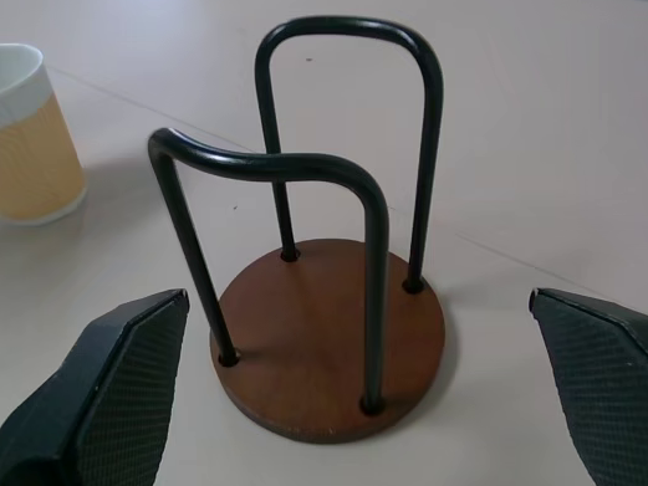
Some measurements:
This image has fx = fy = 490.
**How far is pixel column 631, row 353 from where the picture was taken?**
roughly 0.073 m

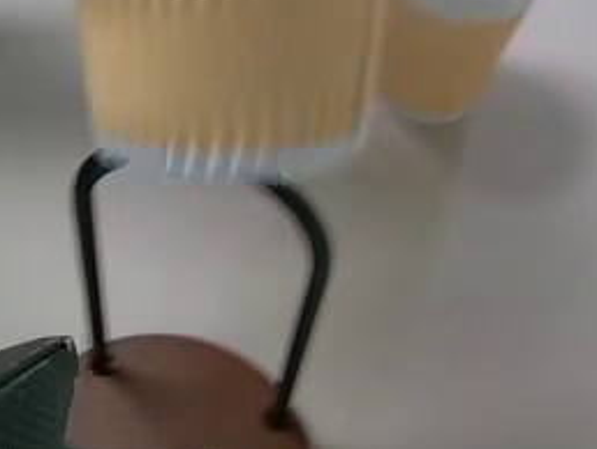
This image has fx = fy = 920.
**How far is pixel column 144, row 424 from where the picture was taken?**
roughly 0.301 m

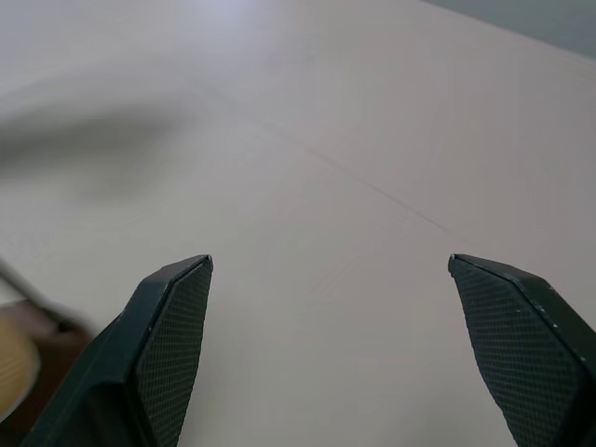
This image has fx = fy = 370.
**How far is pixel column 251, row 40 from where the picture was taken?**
roughly 0.437 m

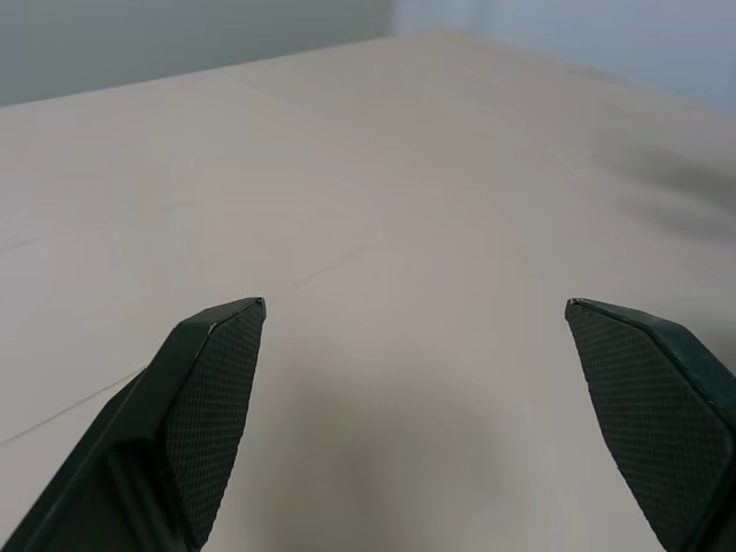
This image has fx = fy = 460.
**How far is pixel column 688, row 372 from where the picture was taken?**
roughly 0.065 m

